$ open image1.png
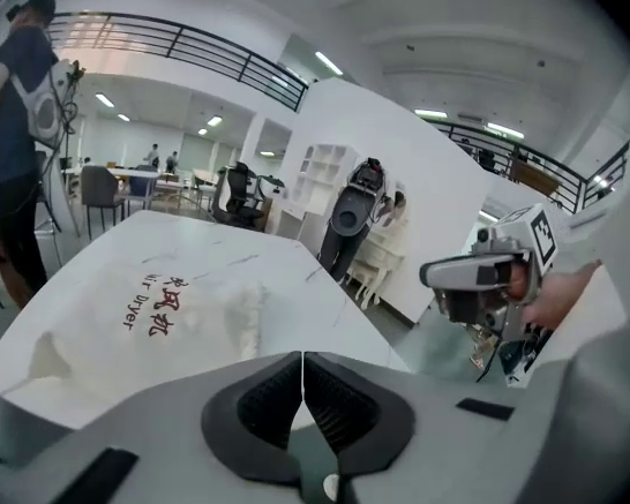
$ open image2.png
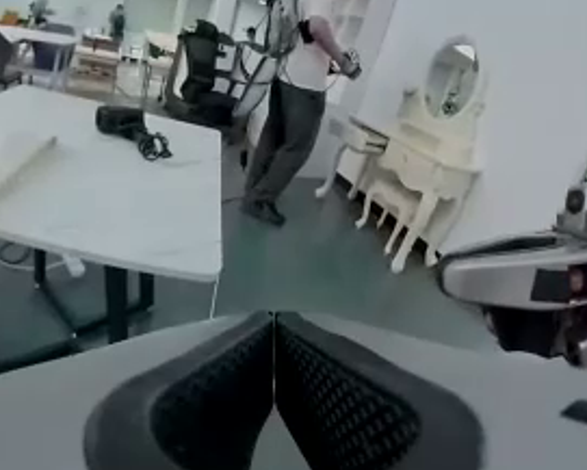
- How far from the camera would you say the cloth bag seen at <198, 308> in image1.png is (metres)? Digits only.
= 0.20
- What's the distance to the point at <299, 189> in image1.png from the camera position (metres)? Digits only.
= 3.32
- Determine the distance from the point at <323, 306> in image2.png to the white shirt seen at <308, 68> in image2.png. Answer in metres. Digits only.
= 1.32
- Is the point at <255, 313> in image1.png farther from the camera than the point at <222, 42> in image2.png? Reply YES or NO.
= NO
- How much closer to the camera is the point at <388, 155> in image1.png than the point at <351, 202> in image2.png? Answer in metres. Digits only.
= 0.56
